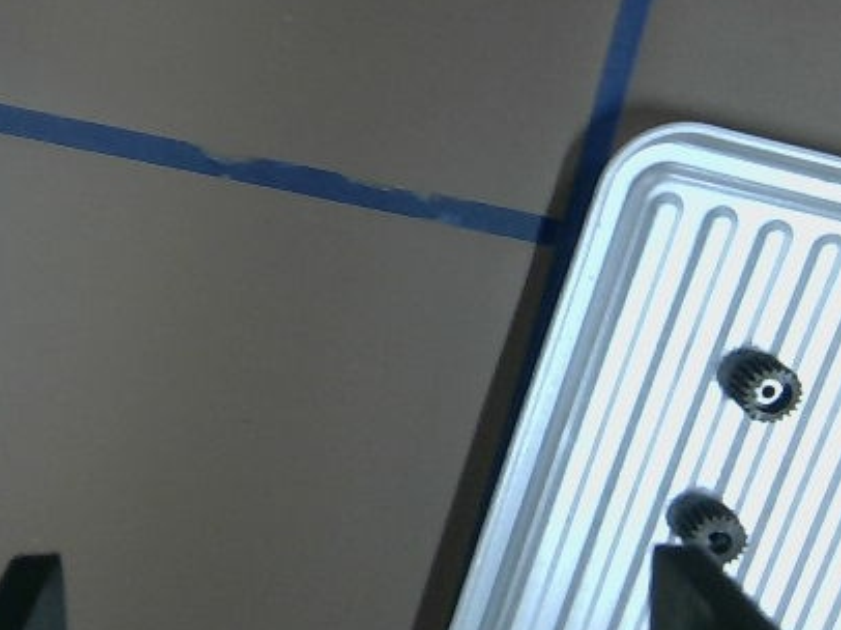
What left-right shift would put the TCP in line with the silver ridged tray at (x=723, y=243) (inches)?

right: 5.6 inches

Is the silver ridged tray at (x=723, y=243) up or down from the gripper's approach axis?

up

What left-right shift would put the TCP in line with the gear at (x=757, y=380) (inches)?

right: 6.0 inches

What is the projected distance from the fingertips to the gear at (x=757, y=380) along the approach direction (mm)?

approx. 174 millimeters

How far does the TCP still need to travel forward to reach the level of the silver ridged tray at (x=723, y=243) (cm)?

approx. 17.9 centimeters

